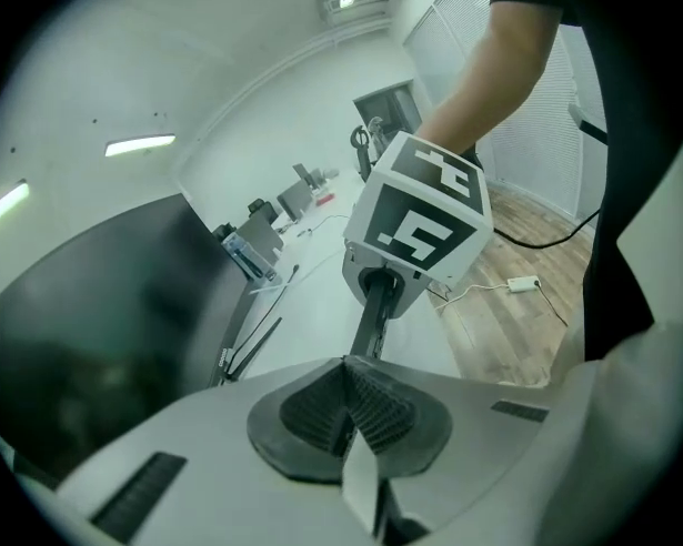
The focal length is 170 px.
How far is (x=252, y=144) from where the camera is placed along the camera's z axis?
7.984 ft

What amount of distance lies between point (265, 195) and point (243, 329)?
3.318 m

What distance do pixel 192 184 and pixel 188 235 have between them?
4105 millimetres

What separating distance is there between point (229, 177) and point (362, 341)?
3990mm

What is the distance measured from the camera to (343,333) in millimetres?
340

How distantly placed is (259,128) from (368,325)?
145.92 inches

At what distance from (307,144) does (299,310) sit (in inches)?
127.45

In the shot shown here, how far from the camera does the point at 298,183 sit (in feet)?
5.113

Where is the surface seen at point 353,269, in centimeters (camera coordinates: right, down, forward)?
(1.4, -0.4, 19.0)

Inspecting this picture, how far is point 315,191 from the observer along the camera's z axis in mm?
2139

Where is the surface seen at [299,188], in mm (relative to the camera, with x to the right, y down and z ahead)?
(-421, -855, 1553)

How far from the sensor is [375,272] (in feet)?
0.619

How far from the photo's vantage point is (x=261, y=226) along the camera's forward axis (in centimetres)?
82.1

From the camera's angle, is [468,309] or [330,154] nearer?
[468,309]

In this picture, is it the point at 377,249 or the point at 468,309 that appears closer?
the point at 377,249

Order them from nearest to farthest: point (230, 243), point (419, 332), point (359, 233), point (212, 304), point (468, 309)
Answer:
point (359, 233), point (419, 332), point (212, 304), point (230, 243), point (468, 309)

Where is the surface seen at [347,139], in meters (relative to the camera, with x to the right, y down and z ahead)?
(0.105, -2.405, 2.550)

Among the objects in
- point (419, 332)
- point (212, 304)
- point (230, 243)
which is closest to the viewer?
point (419, 332)

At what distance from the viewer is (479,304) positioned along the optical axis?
2.989 ft

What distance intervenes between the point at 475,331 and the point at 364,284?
1.042 metres

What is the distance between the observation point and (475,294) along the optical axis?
0.965m

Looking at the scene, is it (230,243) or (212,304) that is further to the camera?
(230,243)

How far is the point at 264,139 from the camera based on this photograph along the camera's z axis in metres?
2.407
